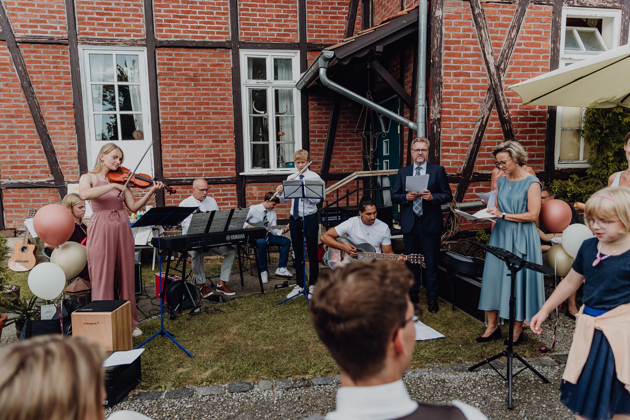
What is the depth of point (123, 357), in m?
2.910
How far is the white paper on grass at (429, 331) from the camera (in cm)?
394.5
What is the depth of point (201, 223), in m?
4.531
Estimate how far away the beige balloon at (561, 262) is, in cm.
414.5
